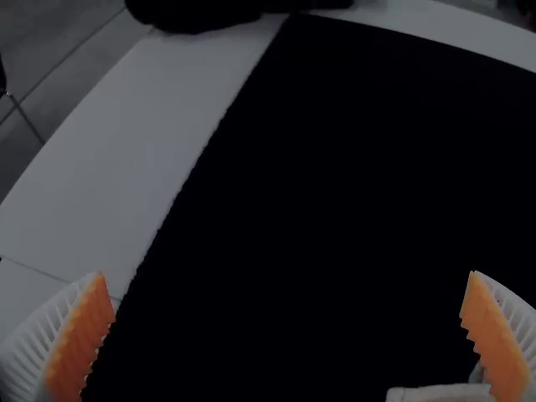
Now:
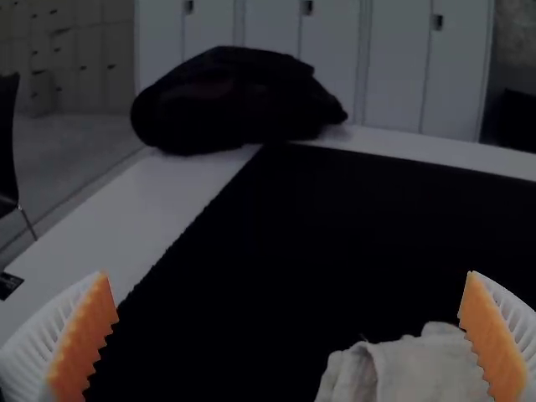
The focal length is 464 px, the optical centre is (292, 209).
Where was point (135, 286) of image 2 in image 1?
[138, 268]
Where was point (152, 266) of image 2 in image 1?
[157, 231]
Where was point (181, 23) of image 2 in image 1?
out of view
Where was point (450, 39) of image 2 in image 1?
out of view
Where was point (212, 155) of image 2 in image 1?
[223, 31]
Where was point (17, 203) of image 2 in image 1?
[5, 89]
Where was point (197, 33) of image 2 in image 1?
out of view
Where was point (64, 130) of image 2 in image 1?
out of view
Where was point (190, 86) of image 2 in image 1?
out of view
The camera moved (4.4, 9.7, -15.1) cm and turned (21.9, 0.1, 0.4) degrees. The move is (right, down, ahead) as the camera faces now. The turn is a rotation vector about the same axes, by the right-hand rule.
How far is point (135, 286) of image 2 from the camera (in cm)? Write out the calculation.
Same point in image 1: (138, 268)
Lens distortion: too large to triangulate
Estimated depth ≈ 45.8 cm
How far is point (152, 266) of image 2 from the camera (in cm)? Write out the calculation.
Same point in image 1: (157, 231)
Lens distortion: too large to triangulate
Estimated depth ≈ 49.5 cm
